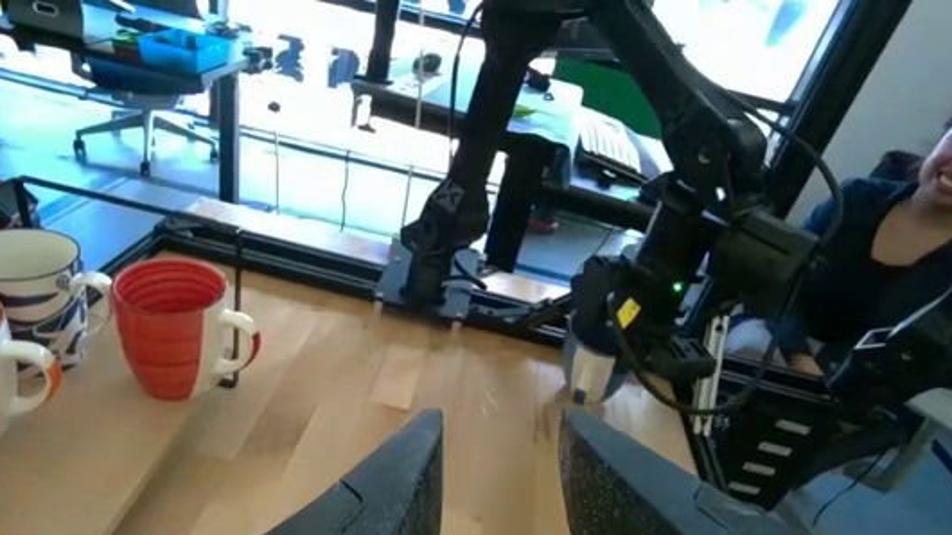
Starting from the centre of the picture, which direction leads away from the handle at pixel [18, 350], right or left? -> Right
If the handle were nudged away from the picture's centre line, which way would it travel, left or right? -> Left
